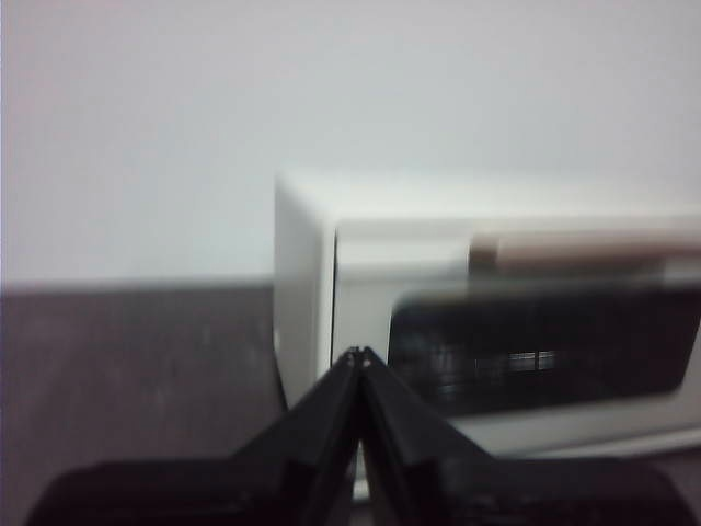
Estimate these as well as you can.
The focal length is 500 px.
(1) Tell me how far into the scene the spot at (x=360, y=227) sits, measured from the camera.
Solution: It's about 25.1 cm away.
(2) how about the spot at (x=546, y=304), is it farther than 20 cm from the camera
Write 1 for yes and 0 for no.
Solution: 1
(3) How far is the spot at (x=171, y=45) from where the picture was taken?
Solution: Approximately 64.5 cm.
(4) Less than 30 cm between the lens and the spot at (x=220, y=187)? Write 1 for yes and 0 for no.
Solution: 0
